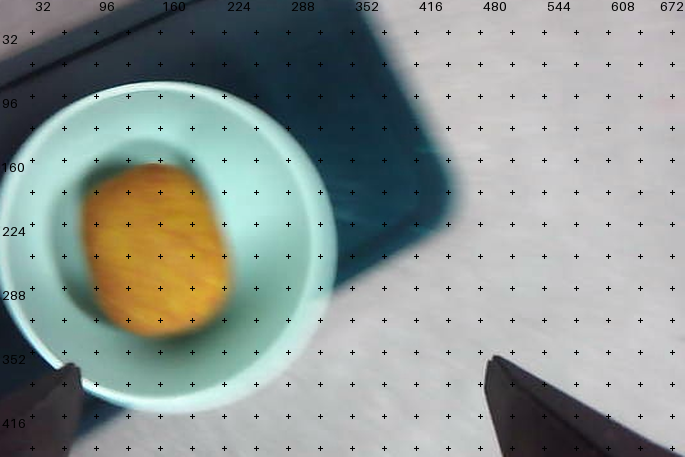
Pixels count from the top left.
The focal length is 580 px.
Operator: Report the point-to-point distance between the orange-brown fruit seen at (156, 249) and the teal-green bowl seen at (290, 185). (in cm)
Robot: 5.9 cm
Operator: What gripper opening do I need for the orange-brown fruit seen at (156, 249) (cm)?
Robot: 5.3 cm
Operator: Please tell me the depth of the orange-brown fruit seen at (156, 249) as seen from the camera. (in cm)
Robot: 22.6 cm
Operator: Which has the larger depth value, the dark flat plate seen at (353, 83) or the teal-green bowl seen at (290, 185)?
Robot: the dark flat plate
